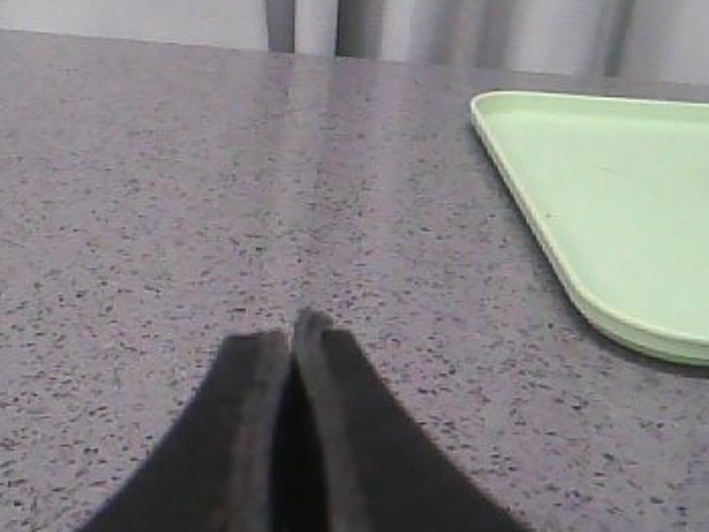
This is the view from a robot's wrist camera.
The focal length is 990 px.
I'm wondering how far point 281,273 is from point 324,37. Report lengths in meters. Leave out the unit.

0.326

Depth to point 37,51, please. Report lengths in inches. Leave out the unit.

23.1

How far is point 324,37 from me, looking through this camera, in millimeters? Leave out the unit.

645

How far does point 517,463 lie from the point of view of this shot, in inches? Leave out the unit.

10.8

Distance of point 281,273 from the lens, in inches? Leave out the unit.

14.1

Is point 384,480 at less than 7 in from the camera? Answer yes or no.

Yes.

